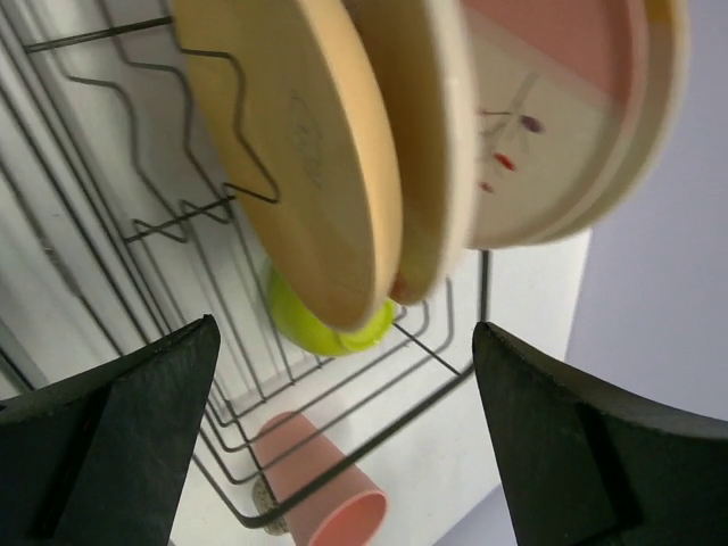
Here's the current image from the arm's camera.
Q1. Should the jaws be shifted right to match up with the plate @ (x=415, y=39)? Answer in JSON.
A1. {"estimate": true}

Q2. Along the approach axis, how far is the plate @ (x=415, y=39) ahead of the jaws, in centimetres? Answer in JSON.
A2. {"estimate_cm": 6.5}

